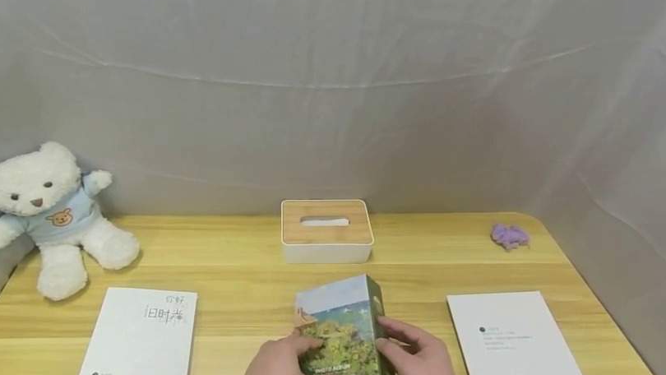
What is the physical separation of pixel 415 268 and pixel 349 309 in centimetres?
20.0

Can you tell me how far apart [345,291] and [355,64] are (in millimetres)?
374

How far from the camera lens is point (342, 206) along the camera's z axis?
781 millimetres

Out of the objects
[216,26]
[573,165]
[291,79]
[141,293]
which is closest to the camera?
[216,26]

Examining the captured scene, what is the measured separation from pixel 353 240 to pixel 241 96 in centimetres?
34.2

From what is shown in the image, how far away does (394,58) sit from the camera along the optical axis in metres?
0.537

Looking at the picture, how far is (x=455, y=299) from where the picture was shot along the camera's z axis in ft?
2.284

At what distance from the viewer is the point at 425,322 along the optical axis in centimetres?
67.0

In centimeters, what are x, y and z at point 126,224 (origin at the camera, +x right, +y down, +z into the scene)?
(-42.1, 8.3, 76.2)

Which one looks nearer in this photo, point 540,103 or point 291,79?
point 291,79

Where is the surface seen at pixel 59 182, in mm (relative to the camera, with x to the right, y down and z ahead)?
(-450, -8, 595)

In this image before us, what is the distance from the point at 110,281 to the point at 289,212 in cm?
34.8

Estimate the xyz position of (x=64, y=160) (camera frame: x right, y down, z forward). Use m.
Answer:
(-0.459, -0.051, 0.617)

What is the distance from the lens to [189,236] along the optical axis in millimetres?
757

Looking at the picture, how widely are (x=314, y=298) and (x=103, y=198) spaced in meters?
0.469

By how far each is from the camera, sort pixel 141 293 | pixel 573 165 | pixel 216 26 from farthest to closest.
pixel 573 165 > pixel 141 293 > pixel 216 26

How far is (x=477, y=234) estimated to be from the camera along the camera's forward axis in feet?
2.718

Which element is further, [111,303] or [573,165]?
[573,165]

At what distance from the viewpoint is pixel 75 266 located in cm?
61.9

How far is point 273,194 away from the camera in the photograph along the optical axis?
0.770m

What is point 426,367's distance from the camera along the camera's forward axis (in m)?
0.495

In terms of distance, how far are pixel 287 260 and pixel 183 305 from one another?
201 millimetres

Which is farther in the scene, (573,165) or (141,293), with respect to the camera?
(573,165)
